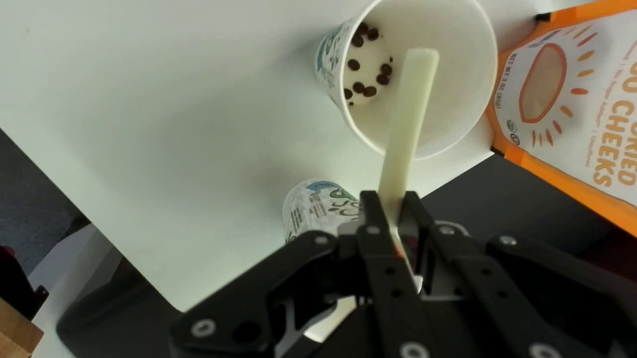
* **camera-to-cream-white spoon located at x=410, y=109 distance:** 14 centimetres
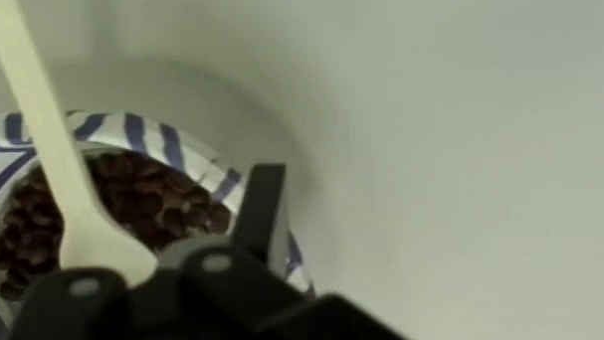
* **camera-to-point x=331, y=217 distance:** 26 centimetres
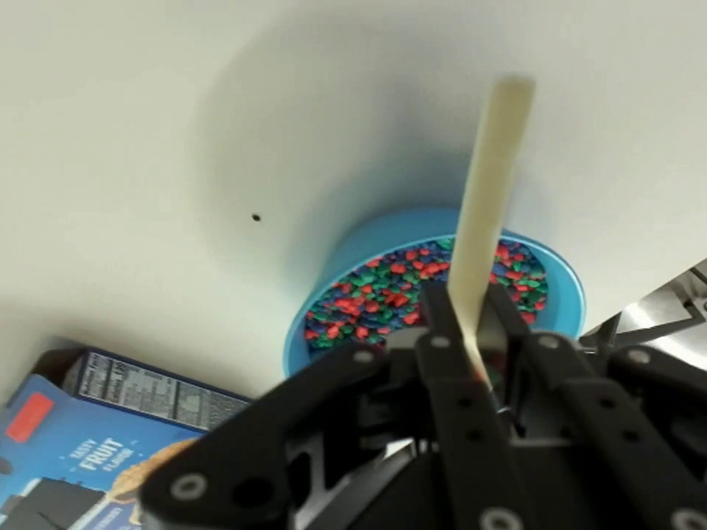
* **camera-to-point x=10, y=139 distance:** 26 centimetres
